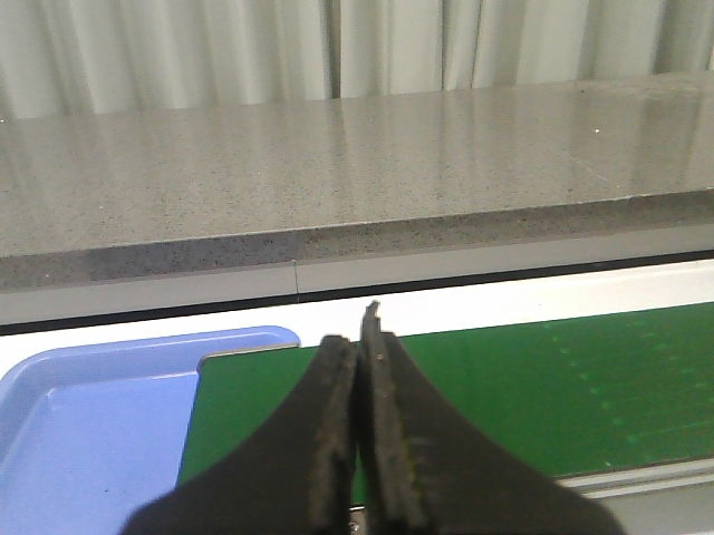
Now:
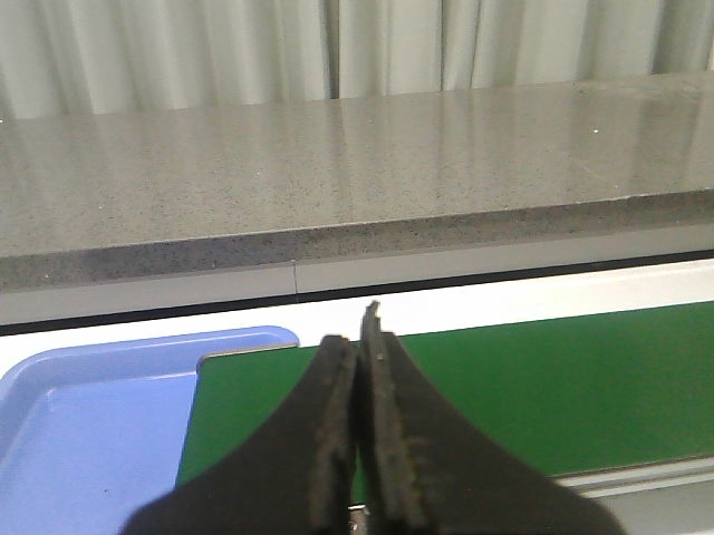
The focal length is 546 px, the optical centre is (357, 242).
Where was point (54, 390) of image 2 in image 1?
[54, 390]
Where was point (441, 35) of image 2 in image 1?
[442, 34]
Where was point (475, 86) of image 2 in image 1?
[476, 85]
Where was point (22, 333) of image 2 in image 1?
[21, 333]
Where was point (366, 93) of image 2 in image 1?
[367, 92]
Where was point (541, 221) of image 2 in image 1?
[543, 221]
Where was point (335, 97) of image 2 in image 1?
[336, 97]
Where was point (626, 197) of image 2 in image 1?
[628, 197]
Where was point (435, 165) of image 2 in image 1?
[436, 165]
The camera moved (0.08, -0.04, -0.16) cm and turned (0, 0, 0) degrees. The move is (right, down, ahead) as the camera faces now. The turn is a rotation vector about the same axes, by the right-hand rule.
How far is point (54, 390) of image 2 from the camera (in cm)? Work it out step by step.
Match in image 1: (54, 390)
Lens distortion: small
Corrected for the turn = (54, 390) rotated by (0, 0, 0) degrees = (54, 390)
Parallax in x = 54 - 54 = 0 px, too small to triangulate
Depth ~ 50.3 cm
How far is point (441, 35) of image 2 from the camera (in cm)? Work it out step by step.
Match in image 1: (442, 34)
Lens distortion: small
Corrected for the turn = (442, 34) rotated by (0, 0, 0) degrees = (442, 34)
Parallax in x = 442 - 441 = 1 px, too small to triangulate
Depth ~ 114.2 cm
